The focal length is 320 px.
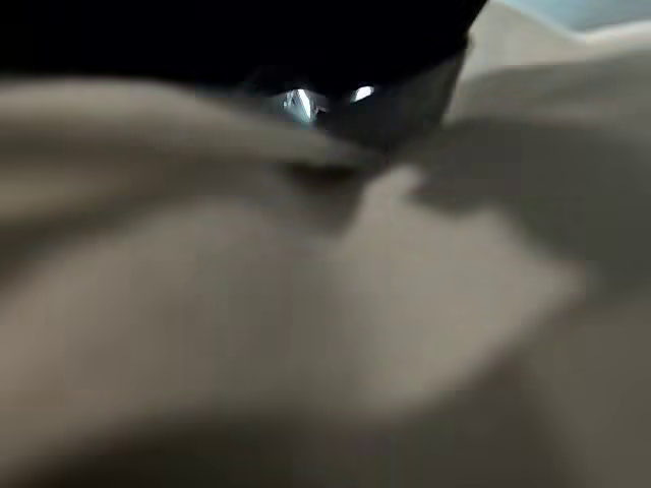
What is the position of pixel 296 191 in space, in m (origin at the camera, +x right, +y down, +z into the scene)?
(-0.004, -0.014, 0.064)

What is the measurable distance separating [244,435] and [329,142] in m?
0.058

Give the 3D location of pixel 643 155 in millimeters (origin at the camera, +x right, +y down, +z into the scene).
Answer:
(81, -27, 78)

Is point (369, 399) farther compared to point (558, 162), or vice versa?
point (558, 162)

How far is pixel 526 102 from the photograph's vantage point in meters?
0.075

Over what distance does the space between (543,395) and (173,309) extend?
5.8 centimetres

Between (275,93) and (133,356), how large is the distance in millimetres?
61

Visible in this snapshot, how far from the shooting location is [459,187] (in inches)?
2.48

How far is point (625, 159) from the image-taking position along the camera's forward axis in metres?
0.079

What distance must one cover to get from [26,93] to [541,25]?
0.459 feet

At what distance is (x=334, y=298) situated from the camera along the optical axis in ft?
0.217

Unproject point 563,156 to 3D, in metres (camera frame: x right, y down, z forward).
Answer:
(0.048, -0.021, 0.062)

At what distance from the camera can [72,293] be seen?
48 millimetres

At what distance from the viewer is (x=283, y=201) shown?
62 mm

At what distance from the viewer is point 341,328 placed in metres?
0.046

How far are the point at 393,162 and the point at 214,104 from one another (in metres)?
0.040

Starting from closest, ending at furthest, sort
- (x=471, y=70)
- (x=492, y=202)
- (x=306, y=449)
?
(x=306, y=449) < (x=492, y=202) < (x=471, y=70)

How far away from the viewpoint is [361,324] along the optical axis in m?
0.046

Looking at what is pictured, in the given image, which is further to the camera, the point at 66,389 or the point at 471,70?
the point at 471,70

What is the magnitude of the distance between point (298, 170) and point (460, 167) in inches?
1.34

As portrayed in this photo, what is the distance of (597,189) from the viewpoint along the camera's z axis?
0.068 meters

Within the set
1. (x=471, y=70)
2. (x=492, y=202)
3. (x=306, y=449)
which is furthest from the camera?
(x=471, y=70)

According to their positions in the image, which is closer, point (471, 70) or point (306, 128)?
point (306, 128)
